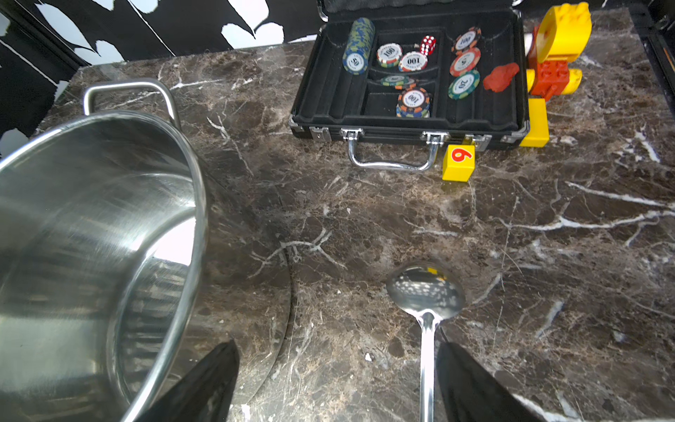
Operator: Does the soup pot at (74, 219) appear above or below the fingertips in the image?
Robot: Above.
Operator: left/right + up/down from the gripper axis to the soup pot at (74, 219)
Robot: Left 26.3 centimeters and down 2.0 centimeters.
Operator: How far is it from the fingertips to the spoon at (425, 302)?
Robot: 14.6 centimeters.
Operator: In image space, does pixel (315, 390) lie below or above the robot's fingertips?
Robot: Below.
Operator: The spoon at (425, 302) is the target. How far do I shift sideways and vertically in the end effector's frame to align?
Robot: Right 8.1 centimeters and down 7.2 centimeters.
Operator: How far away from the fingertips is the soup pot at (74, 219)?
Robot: 30.2 centimeters.
